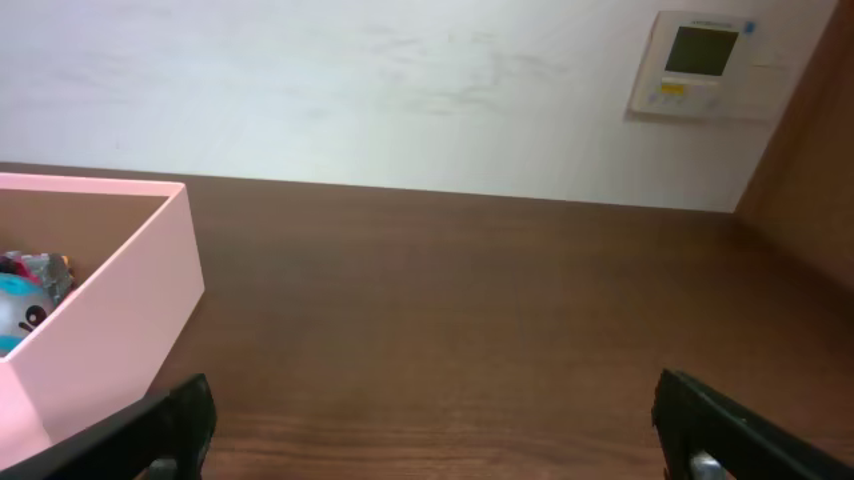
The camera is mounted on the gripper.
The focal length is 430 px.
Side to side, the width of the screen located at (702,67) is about 5.4 cm.
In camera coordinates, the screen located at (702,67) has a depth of 55.1 cm.
